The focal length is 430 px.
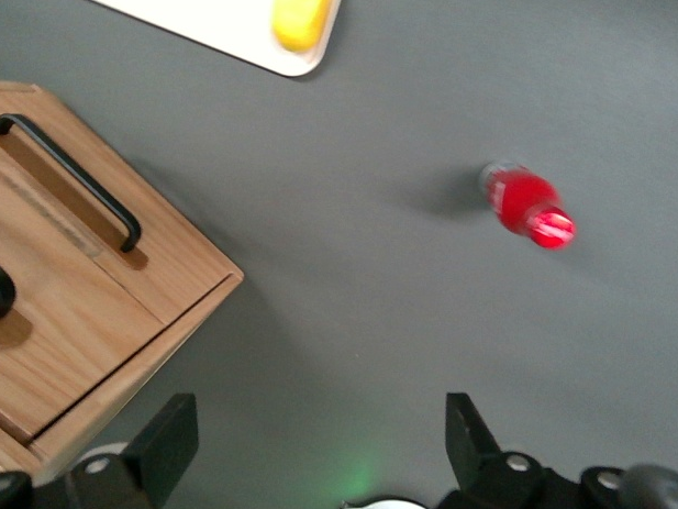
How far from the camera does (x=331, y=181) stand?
19.77 inches

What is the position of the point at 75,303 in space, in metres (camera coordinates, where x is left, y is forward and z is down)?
(0.216, 0.347, 0.041)

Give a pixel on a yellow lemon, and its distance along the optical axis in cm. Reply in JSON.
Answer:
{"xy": [299, 20], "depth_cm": 40.7}

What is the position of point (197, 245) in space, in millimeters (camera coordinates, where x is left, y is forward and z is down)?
(176, 526, -11)

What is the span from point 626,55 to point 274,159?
381 millimetres

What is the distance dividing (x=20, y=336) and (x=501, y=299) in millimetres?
476

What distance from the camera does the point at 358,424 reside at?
61.6 cm

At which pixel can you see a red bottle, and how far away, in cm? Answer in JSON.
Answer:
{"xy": [528, 202], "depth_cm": 33.8}

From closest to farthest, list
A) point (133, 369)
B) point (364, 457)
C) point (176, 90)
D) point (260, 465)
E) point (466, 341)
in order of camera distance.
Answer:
point (133, 369) → point (176, 90) → point (466, 341) → point (364, 457) → point (260, 465)

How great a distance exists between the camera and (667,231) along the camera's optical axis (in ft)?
1.50

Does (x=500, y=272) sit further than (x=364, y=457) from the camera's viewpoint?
No

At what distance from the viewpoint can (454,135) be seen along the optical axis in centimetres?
46.2

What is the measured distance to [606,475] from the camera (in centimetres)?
9.0

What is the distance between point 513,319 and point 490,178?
0.19 meters

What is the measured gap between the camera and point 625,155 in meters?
0.44

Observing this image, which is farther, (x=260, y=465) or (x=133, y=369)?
(x=260, y=465)

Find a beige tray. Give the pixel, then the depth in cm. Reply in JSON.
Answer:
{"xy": [207, 20], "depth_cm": 46.1}

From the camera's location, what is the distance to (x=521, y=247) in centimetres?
48.9

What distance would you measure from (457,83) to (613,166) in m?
0.19

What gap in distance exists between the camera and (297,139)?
1.614 ft
